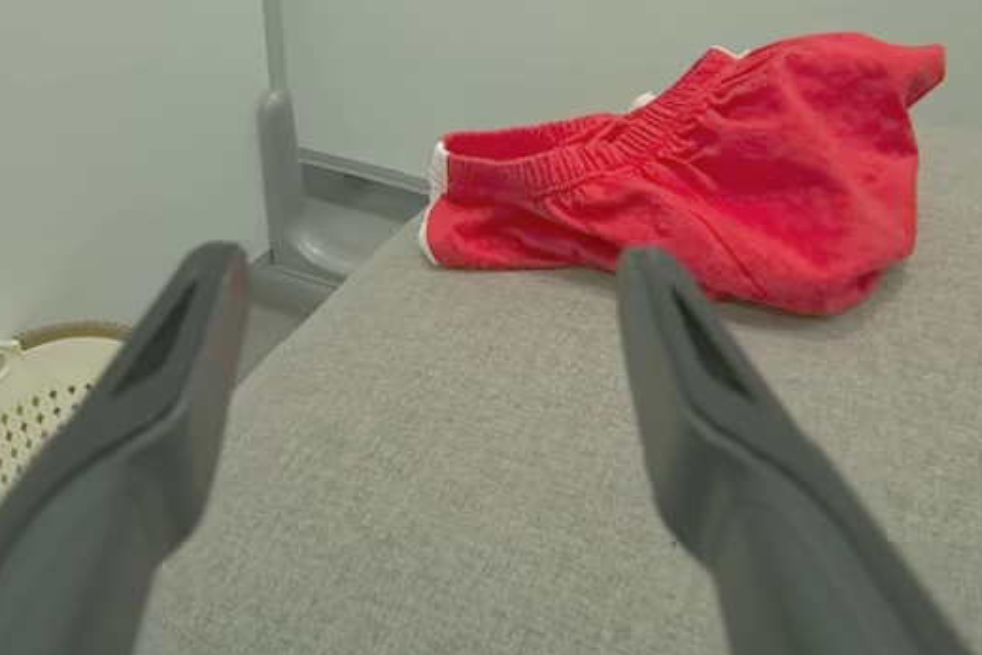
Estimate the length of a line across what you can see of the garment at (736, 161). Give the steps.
True span ≈ 18.5 cm
Endpoints: (495, 130), (915, 184)
Span in pixels = √((915 − 495)² + (184 − 130)²) = 423 px
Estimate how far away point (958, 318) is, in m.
0.339
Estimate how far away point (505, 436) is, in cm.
30.0
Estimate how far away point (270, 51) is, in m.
0.849
